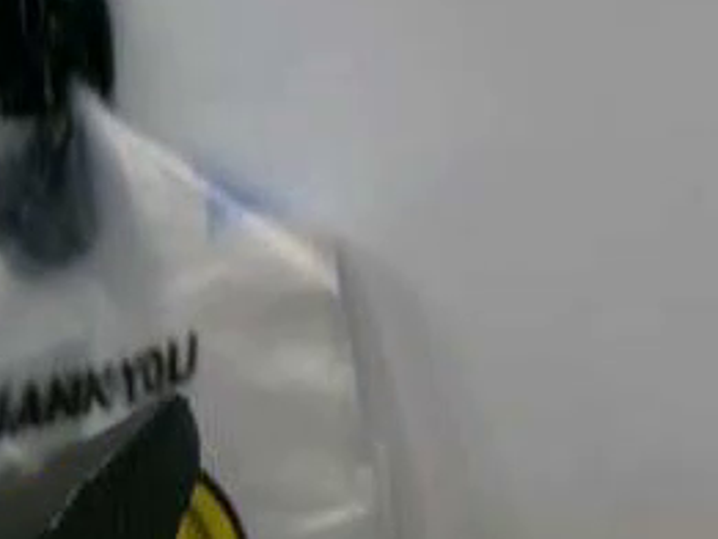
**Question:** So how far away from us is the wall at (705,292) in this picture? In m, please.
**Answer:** 0.396

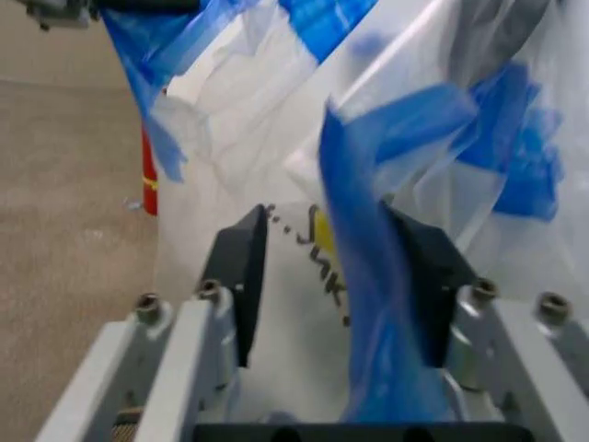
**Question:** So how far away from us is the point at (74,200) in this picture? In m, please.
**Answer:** 0.962

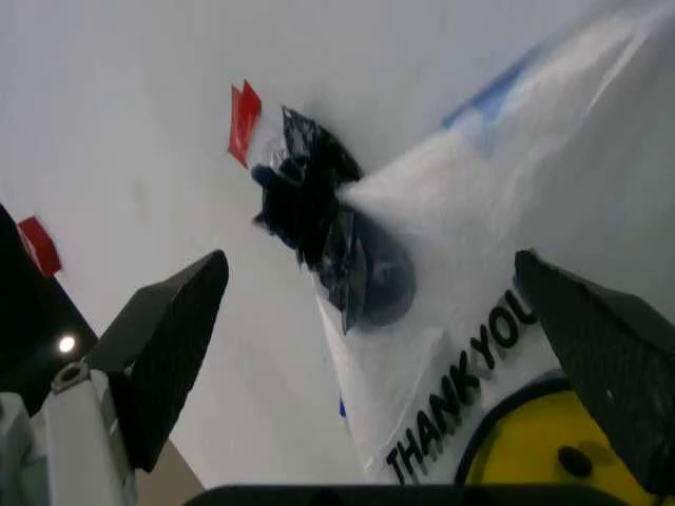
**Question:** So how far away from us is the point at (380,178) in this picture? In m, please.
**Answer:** 0.204

